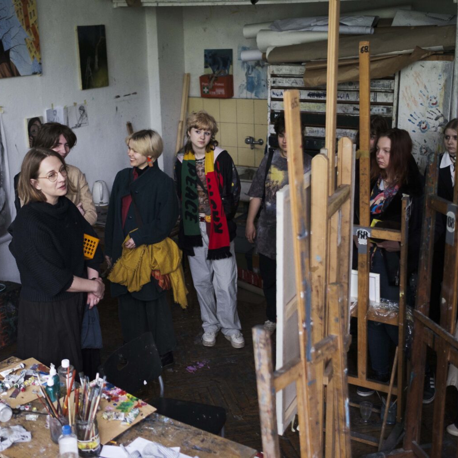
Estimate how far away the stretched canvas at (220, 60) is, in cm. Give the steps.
Edges: (203, 61), (232, 61)
Real size: about 23.8 cm
Size in the image = 232 - 203 = 29 px
Focal length: about 670 px
Depth = focal length * real size / size in the image = 670 * 23.8 / 29 = 549.9 cm
